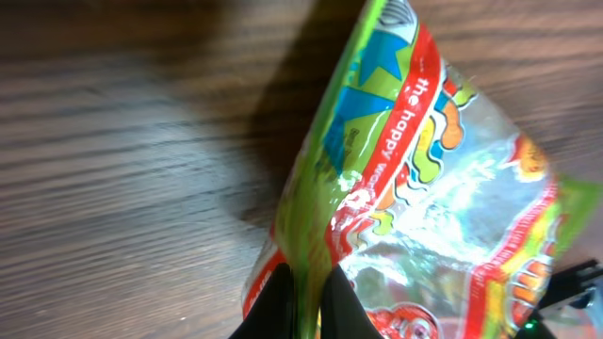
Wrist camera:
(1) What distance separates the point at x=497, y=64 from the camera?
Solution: 10.0 cm.
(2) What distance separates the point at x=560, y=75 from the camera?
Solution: 11.5 cm.
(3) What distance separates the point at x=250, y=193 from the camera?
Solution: 10.6 cm.
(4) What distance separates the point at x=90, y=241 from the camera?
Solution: 9.8 cm.
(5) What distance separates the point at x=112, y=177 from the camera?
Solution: 8.4 cm.
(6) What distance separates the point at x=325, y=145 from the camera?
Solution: 7.4 cm.
